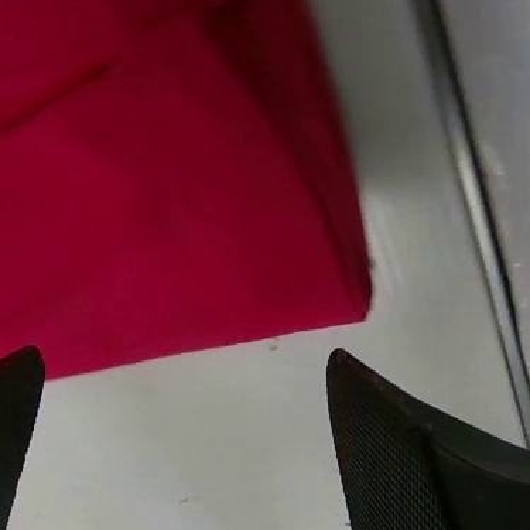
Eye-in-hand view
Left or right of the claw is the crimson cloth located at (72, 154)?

Left, no doubt.

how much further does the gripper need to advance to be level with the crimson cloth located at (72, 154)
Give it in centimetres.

Something like 9.4 centimetres.

